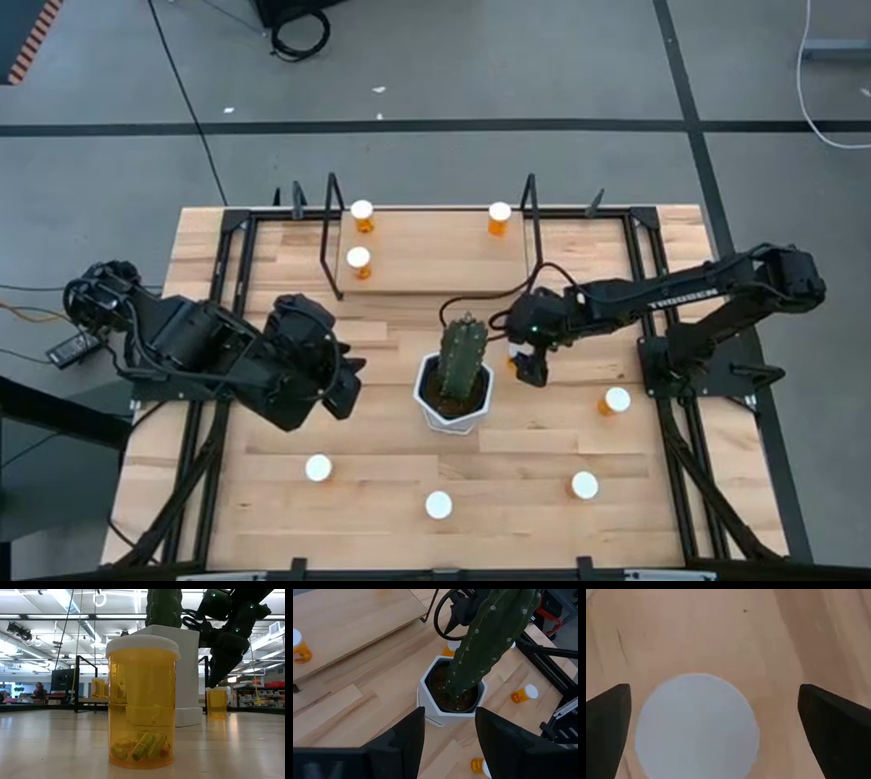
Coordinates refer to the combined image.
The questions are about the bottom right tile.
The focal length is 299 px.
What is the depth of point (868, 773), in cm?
7.1
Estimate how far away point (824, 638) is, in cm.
17.8
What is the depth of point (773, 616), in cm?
18.0
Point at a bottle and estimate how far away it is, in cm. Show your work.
Position in the image: (697, 735)
Edges: (635, 737), (759, 737)
Size in pixels = 759 - 635 = 124 px
True size ≈ 4.5 cm
Distance from the camera = focal length · true size / size in pixels = 299 · 4.5 / 124 = 10.9 cm
